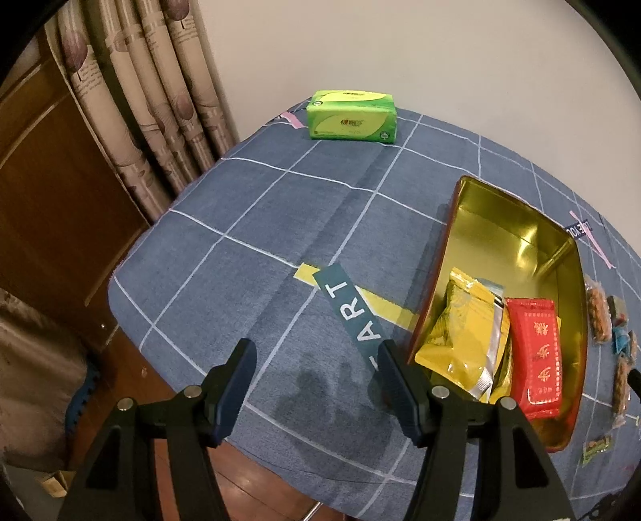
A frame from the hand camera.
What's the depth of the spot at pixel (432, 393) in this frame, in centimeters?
~6.8 centimeters

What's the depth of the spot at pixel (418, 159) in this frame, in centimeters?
~30.6 centimeters

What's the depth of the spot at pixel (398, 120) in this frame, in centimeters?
~37.5 centimeters

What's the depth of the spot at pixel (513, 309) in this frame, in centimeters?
~15.8 centimeters

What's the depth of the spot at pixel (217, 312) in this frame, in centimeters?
~21.3 centimeters

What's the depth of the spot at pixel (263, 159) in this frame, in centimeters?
~33.1 centimeters

